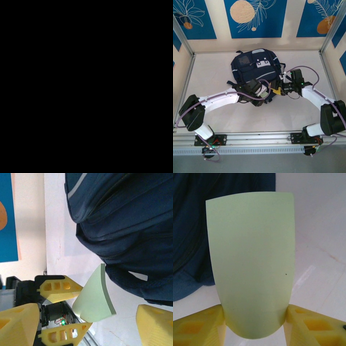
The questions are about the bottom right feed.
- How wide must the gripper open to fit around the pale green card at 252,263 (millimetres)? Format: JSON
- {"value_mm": 47}
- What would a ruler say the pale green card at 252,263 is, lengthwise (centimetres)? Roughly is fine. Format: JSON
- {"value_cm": 8}
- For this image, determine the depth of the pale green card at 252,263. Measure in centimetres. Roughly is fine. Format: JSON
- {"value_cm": 8}
